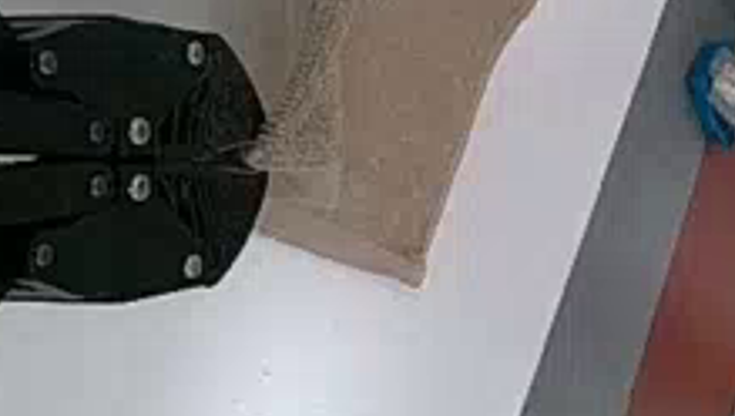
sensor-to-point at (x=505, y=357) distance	50.1 cm.
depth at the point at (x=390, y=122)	41.4 cm.
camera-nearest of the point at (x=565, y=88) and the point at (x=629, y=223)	The point at (x=565, y=88).
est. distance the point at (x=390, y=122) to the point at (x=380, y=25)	5.4 cm.
